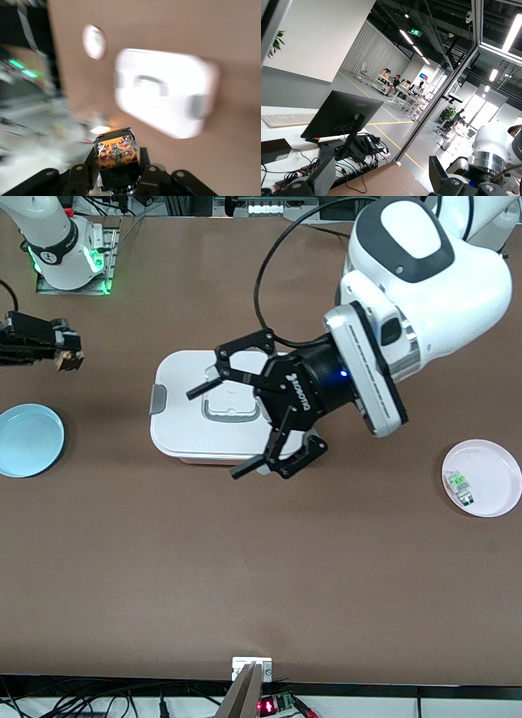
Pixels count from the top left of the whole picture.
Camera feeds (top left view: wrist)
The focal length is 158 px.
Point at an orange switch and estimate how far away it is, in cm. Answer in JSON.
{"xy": [116, 152], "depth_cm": 13.3}
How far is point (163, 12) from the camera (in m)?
0.558
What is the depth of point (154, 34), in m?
0.611
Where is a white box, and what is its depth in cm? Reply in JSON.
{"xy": [163, 92], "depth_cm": 44.8}
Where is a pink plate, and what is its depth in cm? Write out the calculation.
Pixel: (94, 41)
Edges: (94, 26), (94, 58)
Span in the image = 58 − 26 = 32 px
Real span ≈ 18.5 cm
Distance = focal length × real span ÷ span in the image = 158 × 18.5 ÷ 32 = 91.3 cm
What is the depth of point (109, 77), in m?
0.921
